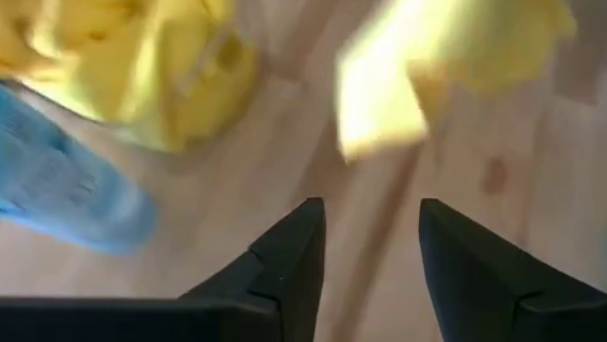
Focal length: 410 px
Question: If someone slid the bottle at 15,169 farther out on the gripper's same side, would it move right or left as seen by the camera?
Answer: Left.

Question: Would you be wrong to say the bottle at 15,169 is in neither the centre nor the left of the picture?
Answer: Yes.

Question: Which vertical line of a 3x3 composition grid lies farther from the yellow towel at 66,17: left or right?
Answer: Right.

